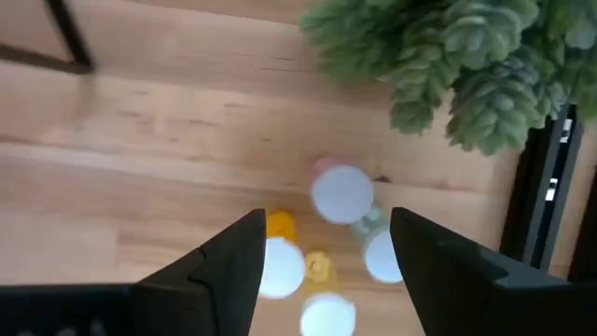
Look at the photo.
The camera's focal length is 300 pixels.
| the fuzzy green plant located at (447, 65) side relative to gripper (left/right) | Right |
